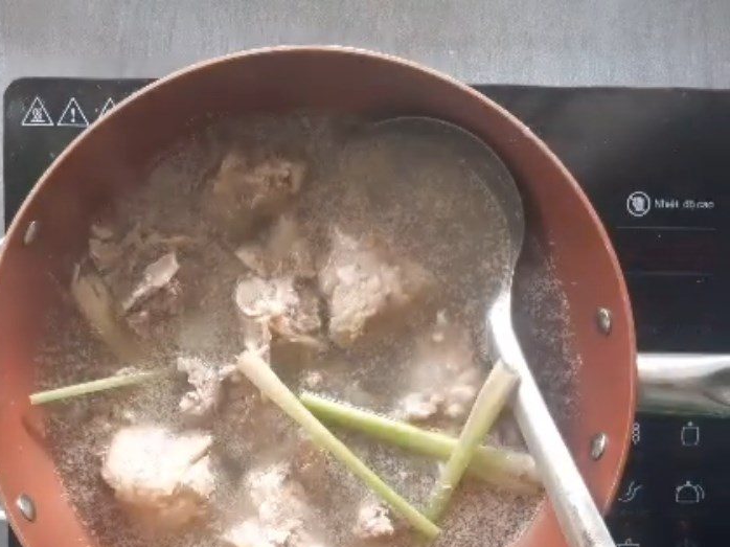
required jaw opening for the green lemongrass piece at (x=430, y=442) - 0.4 inches
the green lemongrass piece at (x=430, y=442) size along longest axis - 3.9 inches
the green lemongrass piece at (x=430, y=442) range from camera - 25.5 inches
